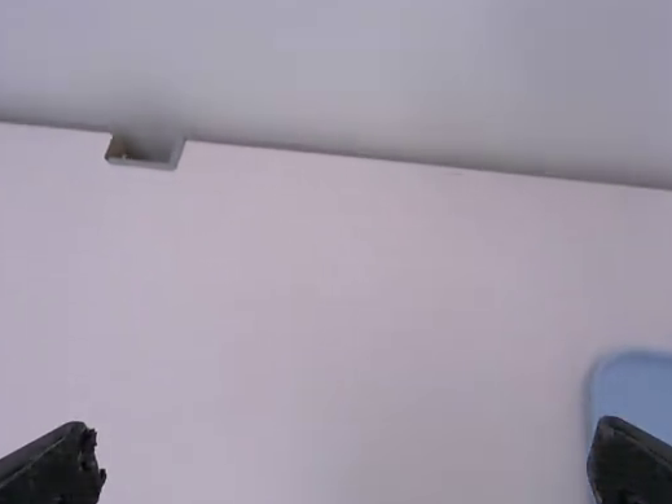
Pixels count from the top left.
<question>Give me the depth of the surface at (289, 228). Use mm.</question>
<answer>Somewhere near 397 millimetres.</answer>
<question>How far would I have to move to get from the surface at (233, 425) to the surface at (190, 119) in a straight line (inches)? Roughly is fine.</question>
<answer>10 inches or so.</answer>
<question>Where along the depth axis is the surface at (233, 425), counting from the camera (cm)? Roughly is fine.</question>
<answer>I'd estimate 33 centimetres.</answer>
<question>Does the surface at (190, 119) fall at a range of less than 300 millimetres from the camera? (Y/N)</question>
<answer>N</answer>
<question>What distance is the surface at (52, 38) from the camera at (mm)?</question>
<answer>Roughly 391 millimetres from the viewpoint.</answer>
